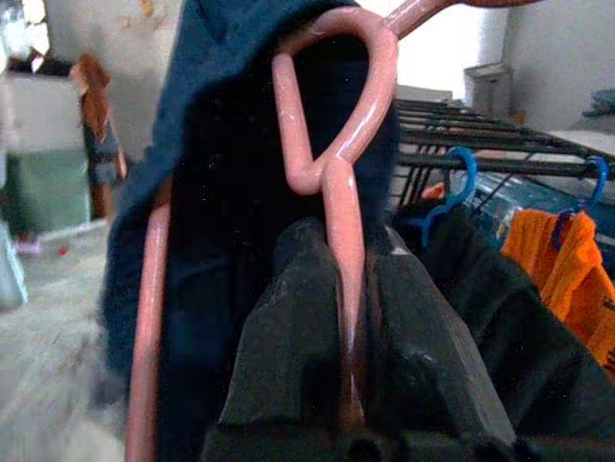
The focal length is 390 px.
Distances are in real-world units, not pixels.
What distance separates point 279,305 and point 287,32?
80mm

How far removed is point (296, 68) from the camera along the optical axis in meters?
0.11

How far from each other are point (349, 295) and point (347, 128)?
0.04 meters

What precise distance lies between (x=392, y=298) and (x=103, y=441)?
1.17 metres

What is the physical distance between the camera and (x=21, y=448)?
95.0 cm

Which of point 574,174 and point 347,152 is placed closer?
point 347,152

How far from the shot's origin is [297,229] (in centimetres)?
8.8

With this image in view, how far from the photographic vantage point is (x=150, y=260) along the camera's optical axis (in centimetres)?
12.9

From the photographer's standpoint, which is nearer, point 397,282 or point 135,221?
point 397,282

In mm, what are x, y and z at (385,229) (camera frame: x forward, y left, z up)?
(88, -18, 0)

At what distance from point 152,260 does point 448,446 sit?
0.10m

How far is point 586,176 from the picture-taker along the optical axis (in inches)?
17.48

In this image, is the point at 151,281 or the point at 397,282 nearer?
the point at 397,282

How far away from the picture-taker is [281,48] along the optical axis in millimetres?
111

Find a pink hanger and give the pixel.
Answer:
(336, 143)

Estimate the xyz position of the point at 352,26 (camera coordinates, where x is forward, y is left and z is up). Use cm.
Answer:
(9.5, -1.1, 4.9)

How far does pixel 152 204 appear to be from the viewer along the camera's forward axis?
133mm

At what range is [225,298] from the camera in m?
0.16
